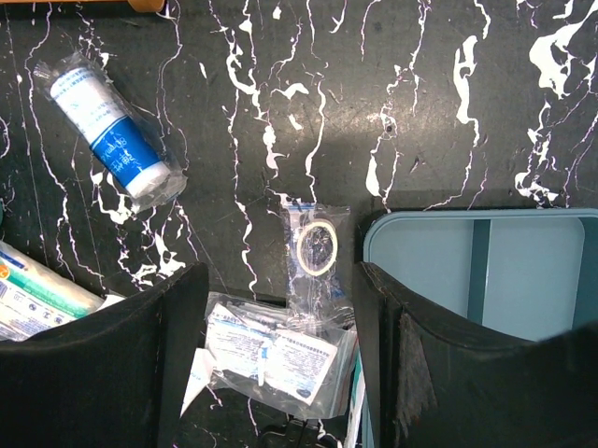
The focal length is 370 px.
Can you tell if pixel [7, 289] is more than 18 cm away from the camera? yes
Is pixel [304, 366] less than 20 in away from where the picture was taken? yes
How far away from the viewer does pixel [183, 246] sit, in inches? 10.5 in
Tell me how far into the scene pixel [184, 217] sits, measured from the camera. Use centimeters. 26.3 cm
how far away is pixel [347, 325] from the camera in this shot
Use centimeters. 24.8 cm
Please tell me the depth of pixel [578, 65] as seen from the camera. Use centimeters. 22.5 cm
